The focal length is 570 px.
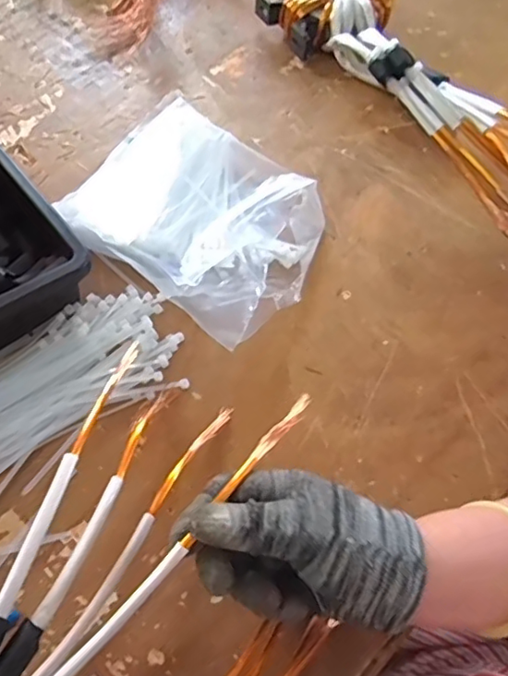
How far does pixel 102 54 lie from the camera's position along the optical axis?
64.6cm

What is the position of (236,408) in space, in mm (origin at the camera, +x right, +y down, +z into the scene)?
(-14, 54, 426)

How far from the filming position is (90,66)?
632 millimetres

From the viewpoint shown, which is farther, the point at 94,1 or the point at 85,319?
the point at 94,1

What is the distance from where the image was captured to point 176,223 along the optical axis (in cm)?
49.4

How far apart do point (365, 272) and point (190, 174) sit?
17.8cm

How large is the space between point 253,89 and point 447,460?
0.433 metres

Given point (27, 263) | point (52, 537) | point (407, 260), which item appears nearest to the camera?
point (52, 537)

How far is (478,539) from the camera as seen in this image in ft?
0.960

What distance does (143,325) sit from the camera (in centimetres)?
43.9

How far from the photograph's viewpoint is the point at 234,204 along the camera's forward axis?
0.526 meters

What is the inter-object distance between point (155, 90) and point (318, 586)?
21.13 inches

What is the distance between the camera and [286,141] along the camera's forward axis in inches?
23.44

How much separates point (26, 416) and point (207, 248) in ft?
0.667

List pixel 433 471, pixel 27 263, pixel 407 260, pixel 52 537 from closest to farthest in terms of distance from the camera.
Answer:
pixel 52 537, pixel 433 471, pixel 27 263, pixel 407 260

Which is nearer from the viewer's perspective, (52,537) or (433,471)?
(52,537)

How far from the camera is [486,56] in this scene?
69.7 centimetres

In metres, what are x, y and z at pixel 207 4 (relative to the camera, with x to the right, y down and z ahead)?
(-0.058, -0.392, 0.714)

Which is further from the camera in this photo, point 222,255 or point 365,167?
point 365,167

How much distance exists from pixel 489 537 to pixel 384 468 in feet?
0.388

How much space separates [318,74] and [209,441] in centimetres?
44.4

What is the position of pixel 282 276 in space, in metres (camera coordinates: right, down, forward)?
(0.022, -0.050, 0.492)

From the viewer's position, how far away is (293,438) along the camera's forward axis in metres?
0.416
